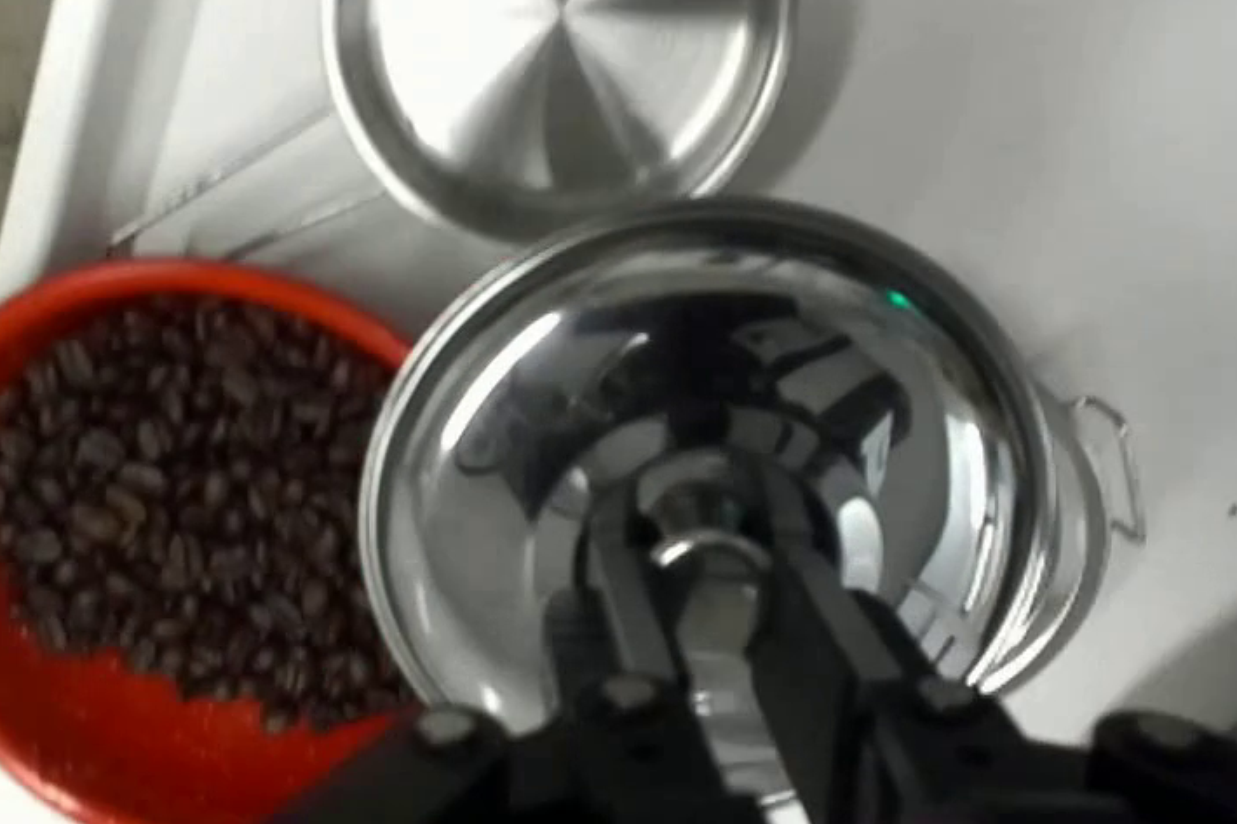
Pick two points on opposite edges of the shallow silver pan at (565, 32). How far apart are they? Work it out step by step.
Real size ≈ 9.6 cm
Edges: (326, 55), (786, 55)
Size in the image = 786 - 326 = 460 px
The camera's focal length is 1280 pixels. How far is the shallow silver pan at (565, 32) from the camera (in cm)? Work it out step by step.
Depth = focal length * real size / size in the image = 1280 * 9.6 / 460 = 26.7 cm
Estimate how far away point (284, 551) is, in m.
0.330
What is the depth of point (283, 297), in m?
0.264
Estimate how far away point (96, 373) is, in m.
0.307
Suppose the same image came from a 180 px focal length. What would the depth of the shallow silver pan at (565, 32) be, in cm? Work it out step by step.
Depth = focal length * real size / size in the image = 180 * 9.6 / 460 = 3.8 cm
